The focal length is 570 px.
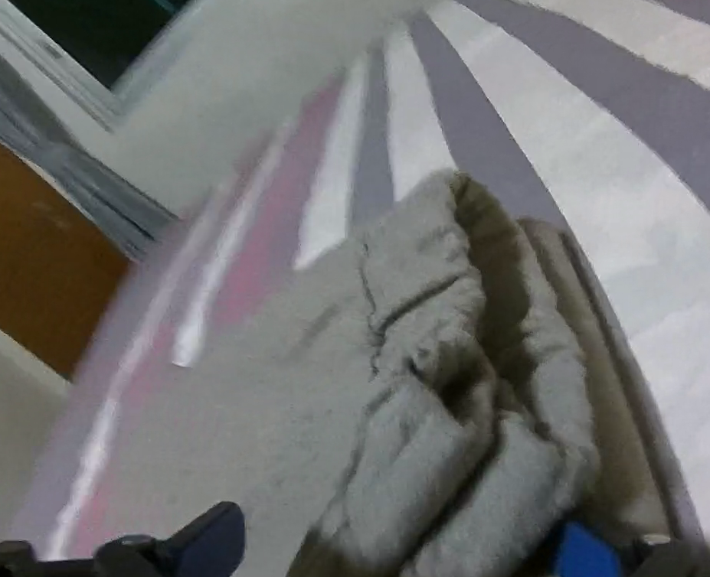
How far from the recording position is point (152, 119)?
2081 millimetres

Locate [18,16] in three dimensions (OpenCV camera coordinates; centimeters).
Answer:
(-134.4, -114.6, 180.9)

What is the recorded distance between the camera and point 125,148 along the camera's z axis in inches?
83.47

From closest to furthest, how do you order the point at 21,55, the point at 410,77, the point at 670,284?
1. the point at 670,284
2. the point at 410,77
3. the point at 21,55

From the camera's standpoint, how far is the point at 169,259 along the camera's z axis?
1.254 meters

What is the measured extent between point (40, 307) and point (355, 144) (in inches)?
85.34

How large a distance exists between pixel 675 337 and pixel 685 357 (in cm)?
1.2

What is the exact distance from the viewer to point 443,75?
69.4 centimetres

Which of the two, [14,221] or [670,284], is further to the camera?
[14,221]

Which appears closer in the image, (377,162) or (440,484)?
(440,484)

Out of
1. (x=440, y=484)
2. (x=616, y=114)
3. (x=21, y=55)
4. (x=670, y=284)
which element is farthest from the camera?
(x=21, y=55)

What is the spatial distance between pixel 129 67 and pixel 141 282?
1.137 metres

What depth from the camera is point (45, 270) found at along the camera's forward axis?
226.9cm

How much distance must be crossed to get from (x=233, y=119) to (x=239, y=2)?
45.8 cm

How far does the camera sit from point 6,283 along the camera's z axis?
226.5cm

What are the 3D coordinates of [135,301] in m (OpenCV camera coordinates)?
(-0.490, 0.017, 1.213)

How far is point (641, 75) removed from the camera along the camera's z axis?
35.3cm

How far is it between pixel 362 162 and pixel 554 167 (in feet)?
1.136

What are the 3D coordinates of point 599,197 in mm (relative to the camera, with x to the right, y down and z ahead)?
(131, -54, 290)

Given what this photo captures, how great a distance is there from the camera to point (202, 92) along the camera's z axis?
6.693 feet

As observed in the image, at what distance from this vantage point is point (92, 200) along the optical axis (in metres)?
2.045

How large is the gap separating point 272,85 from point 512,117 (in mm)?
1751
